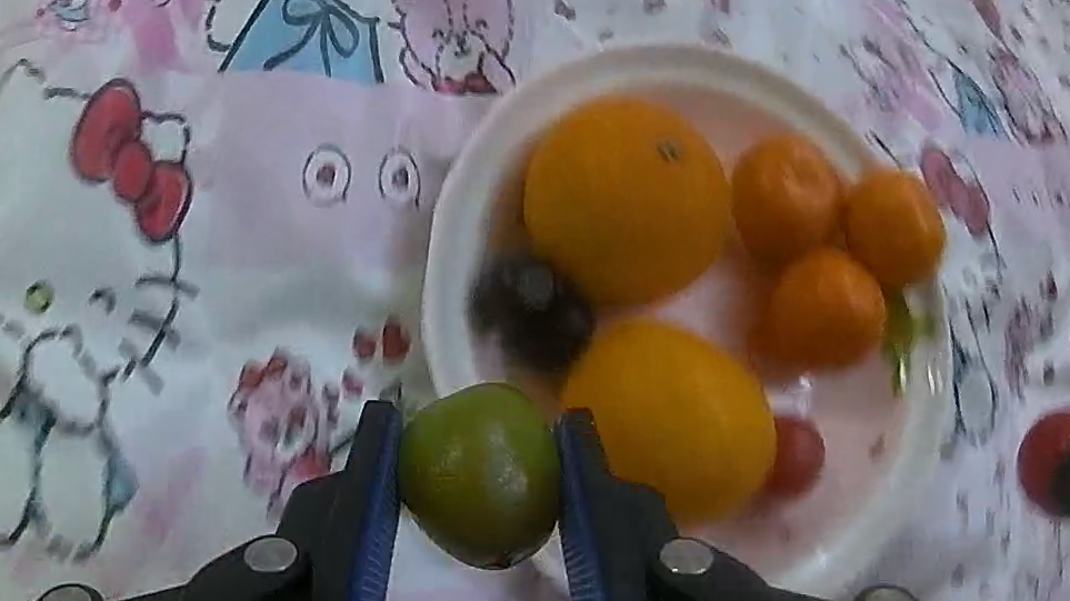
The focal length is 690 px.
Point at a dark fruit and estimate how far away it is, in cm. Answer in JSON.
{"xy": [530, 306], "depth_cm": 18.3}
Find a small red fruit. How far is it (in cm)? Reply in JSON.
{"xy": [798, 456], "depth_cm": 19.1}
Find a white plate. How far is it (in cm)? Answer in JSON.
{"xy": [460, 252], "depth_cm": 19.1}
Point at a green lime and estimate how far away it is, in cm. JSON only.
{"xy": [479, 484], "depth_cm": 10.3}
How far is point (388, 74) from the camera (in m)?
0.213
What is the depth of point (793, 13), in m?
0.267
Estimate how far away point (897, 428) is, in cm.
21.0
